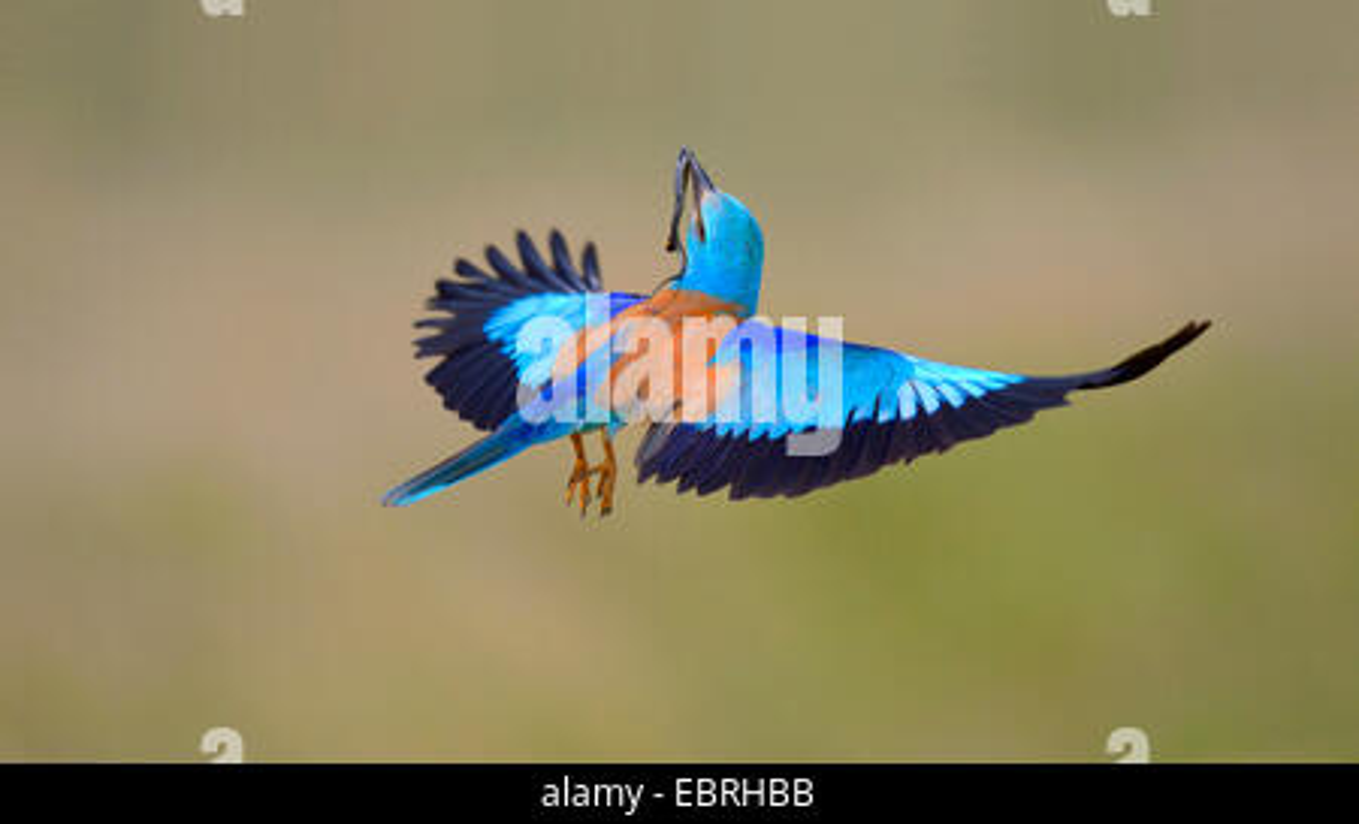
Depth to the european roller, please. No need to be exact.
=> 4 ft.
